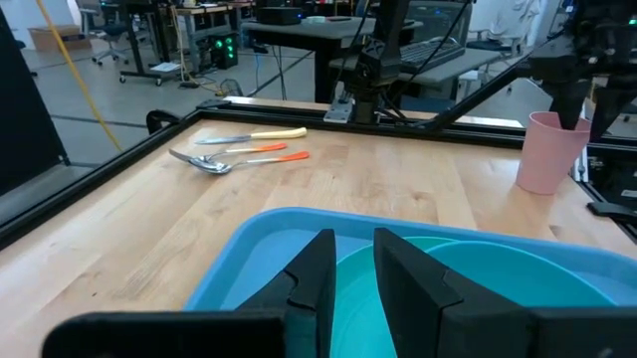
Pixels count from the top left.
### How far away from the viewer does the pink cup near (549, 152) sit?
43.4 centimetres

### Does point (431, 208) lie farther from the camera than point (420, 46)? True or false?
false

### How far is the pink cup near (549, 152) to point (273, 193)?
38.5 centimetres

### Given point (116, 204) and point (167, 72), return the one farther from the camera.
point (167, 72)

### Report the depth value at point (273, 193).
46.1 centimetres

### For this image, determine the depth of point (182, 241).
37.1 centimetres

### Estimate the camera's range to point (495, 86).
55.7 centimetres

